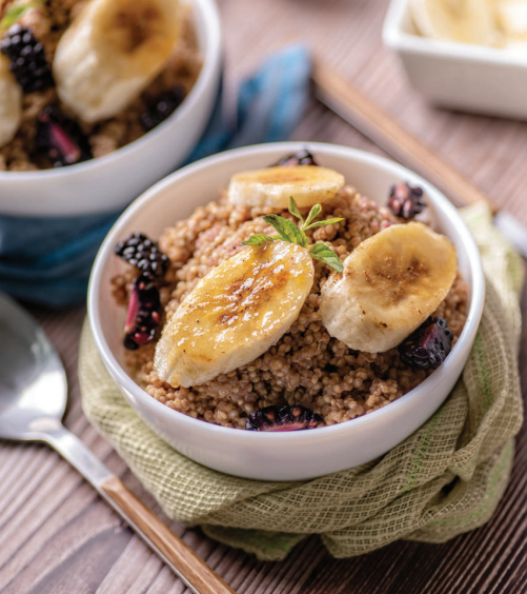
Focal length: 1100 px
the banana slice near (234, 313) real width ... 1.2 inches
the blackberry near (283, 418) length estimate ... 0.9 inches
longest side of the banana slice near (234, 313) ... 2.4 inches
